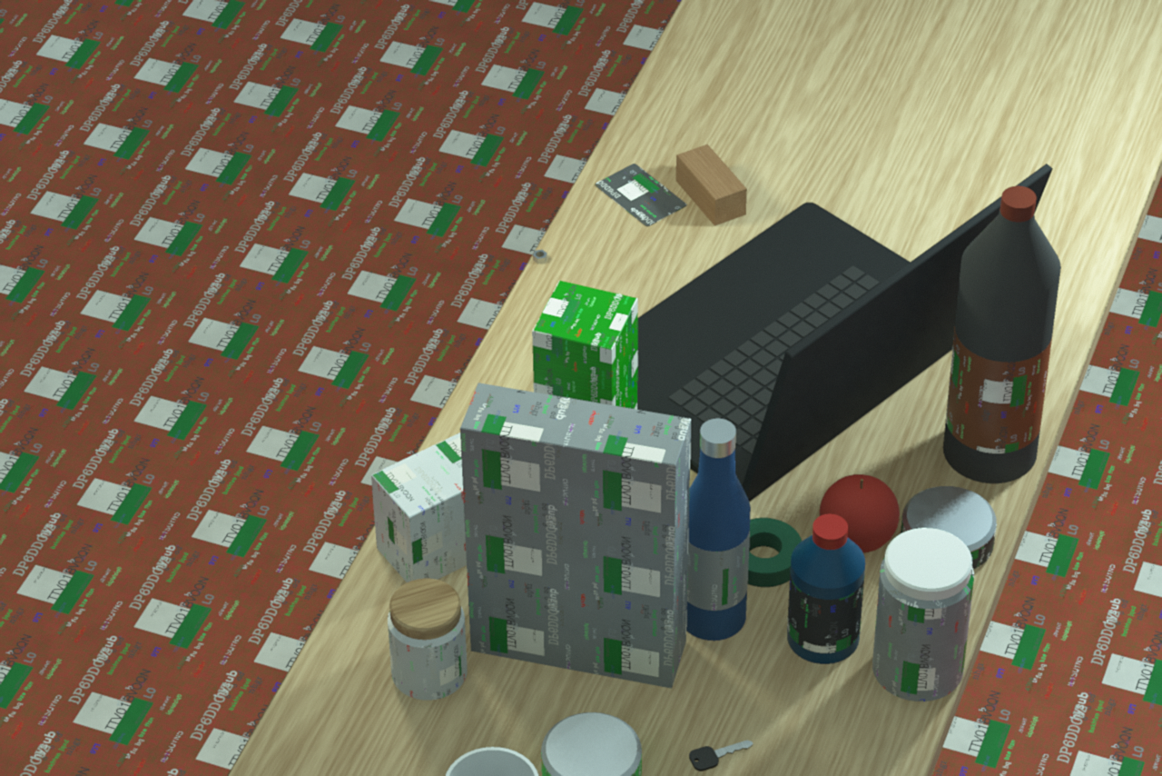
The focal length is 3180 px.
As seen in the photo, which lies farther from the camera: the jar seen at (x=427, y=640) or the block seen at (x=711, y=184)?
block

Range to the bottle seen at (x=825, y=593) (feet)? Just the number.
9

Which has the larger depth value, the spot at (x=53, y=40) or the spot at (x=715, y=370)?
spot at (x=53, y=40)

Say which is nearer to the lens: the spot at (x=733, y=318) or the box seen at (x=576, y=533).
box seen at (x=576, y=533)

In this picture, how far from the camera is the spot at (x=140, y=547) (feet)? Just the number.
12

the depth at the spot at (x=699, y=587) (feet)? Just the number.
9

